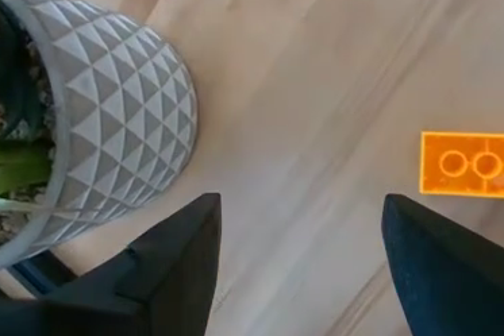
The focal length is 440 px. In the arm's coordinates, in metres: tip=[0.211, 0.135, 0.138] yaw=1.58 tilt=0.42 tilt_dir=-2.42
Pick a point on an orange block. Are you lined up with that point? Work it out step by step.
Orange block: pixel (491, 165)
Going straight down, the gripper lands at: (359, 165)
Offset right in the picture ≈ 0.065 m
Offset up in the picture ≈ 0.003 m
Picture right, in the arm's axes = (cos(yaw), sin(yaw)) = (cos(1.58), sin(1.58)) = (-0.009, 1.000)
Picture up, in the arm's axes = (-sin(yaw), cos(yaw)) = (-1.000, -0.009)
Move = offset right × picture right + offset up × picture up = 0.065 × (-0.009, 1.000) + 0.003 × (-1.000, -0.009) = (-0.004, 0.065) m
Goal = tip + move = (0.211, 0.135) + (-0.004, 0.065) = (0.207, 0.200) m
Length of the move = √((-0.004)² + 0.065²) = 0.065 m
Lined up (within 0.02 m)? 0.065 ≥ 0.02, so no
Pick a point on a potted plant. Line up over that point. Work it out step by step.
Potted plant: pixel (91, 95)
Going straight down, the gripper lands at: (359, 165)
Offset right in the picture ≈ -0.095 m
Offset up in the picture ≈ 0.035 m
Picture right, in the arm's axes = (cos(yaw), sin(yaw)) = (cos(1.58), sin(1.58)) = (-0.009, 1.000)
Picture up, in the arm's axes = (-sin(yaw), cos(yaw)) = (-1.000, -0.009)
Move = offset right × picture right + offset up × picture up = -0.095 × (-0.009, 1.000) + 0.035 × (-1.000, -0.009) = (-0.034, -0.095) m
Goal = tip + move = (0.211, 0.135) + (-0.034, -0.095) = (0.177, 0.040) m
Length of the move = √((-0.034)² + (-0.095)²) = 0.101 m
Lined up to begin with (within 0.02 m)? 0.101 ≥ 0.02, so no
